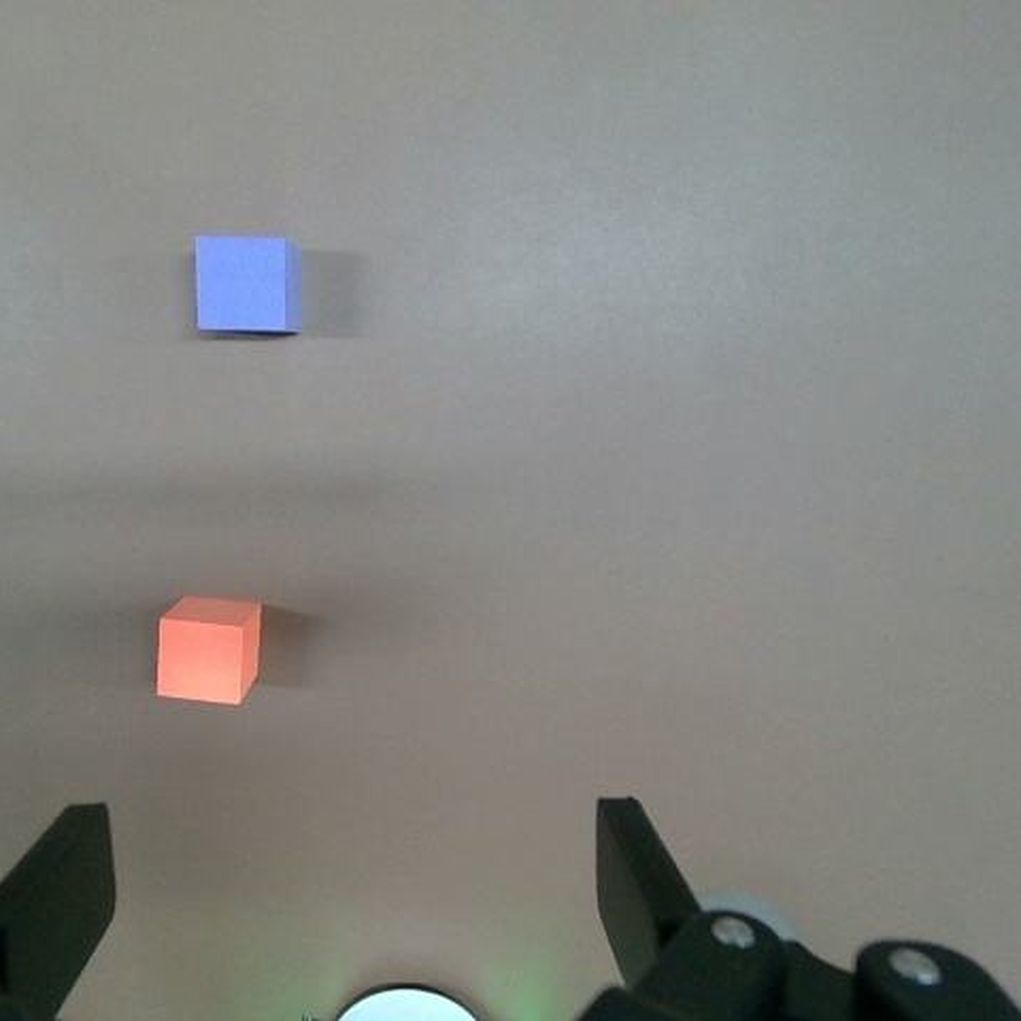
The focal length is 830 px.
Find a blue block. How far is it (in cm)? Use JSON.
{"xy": [245, 275], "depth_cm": 54.5}
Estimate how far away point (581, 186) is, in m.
0.58
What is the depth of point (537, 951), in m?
0.70
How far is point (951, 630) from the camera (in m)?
0.63
